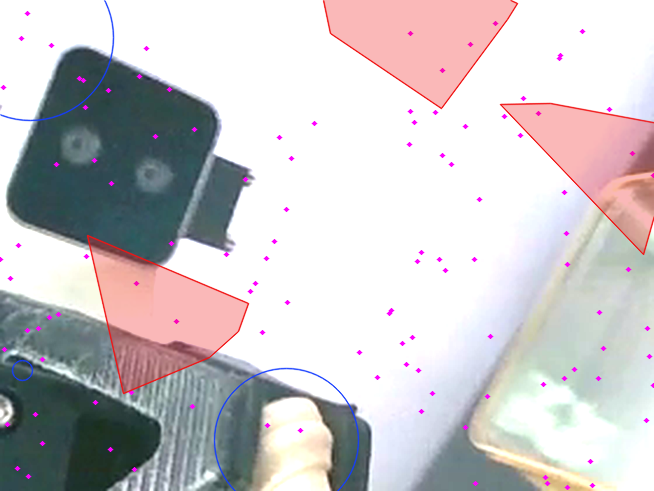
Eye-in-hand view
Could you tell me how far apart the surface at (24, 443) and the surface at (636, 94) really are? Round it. 66 centimeters.
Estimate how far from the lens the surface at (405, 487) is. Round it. 72 centimeters.
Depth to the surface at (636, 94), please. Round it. 74 centimeters.
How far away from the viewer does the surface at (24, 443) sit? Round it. 17 centimeters.
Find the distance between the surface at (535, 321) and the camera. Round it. 53 centimeters.
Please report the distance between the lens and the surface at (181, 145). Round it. 21 centimeters.
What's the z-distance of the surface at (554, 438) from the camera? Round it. 53 centimeters.
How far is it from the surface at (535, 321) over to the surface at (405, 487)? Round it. 25 centimeters.
